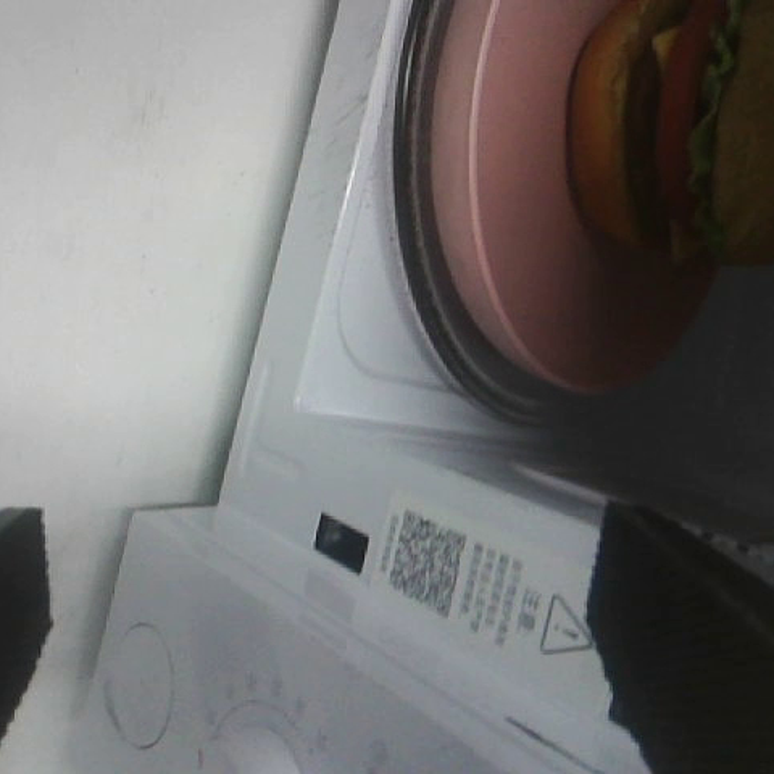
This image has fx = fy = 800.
The lateral correction needed for the control knob at pixel (258, 750) is to the left.
Along the gripper's pointing direction, the plate at pixel (531, 212) lies ahead of the fingertips by 206 millimeters.
To point right at the plate at pixel (531, 212), I need to shift 85 millimeters to the right and 13 millimeters up.
For the arm to point straight at the control knob at pixel (258, 750), its up/down shift in the gripper's own frame is 104 millimeters down.
The distance from the camera to the control knob at pixel (258, 750) is 217 millimeters.
